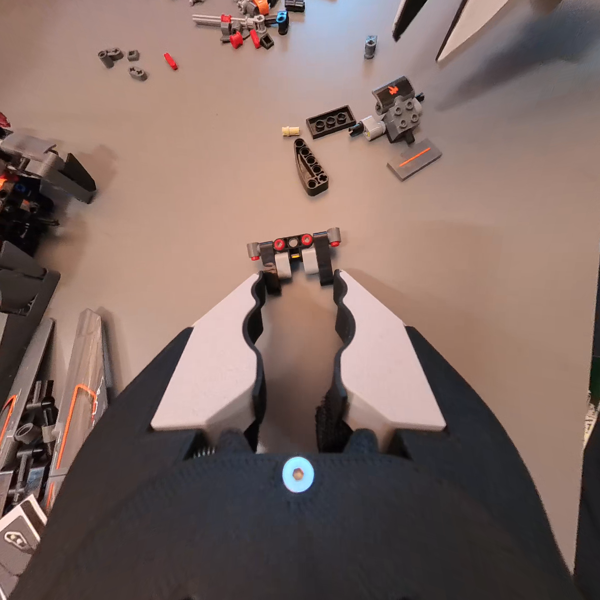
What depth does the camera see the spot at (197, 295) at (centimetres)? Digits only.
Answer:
15.8
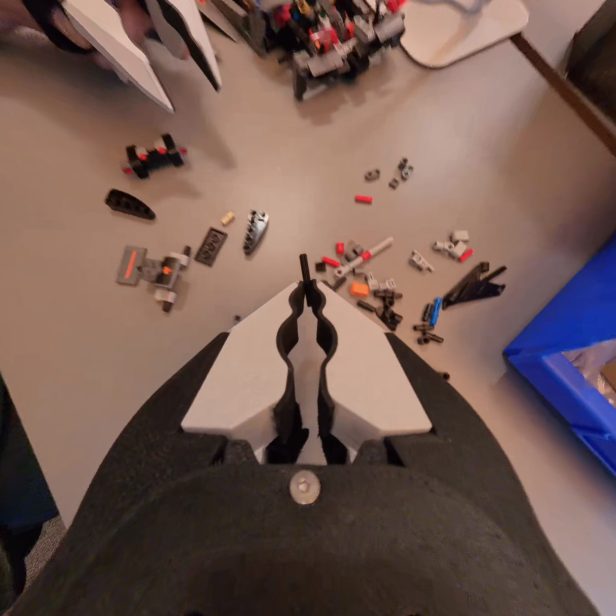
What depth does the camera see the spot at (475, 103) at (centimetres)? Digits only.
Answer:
27.3
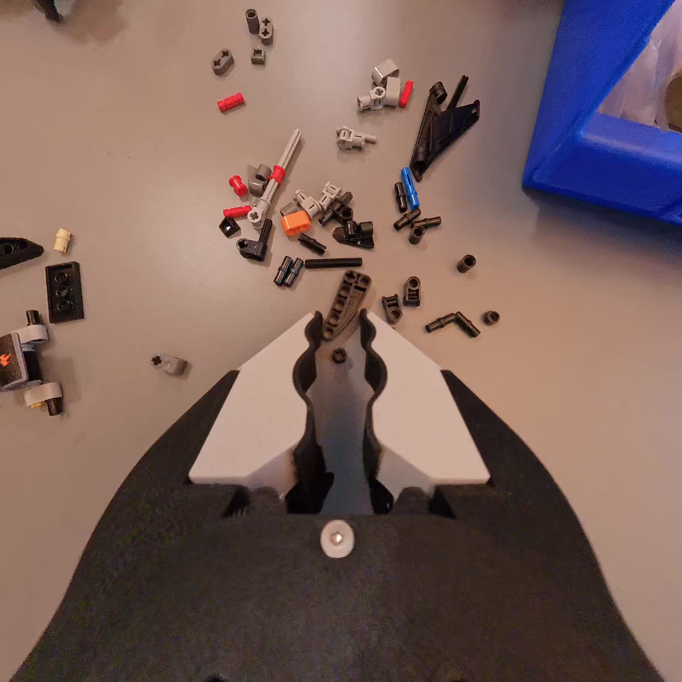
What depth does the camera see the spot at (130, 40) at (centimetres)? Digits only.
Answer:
17.6
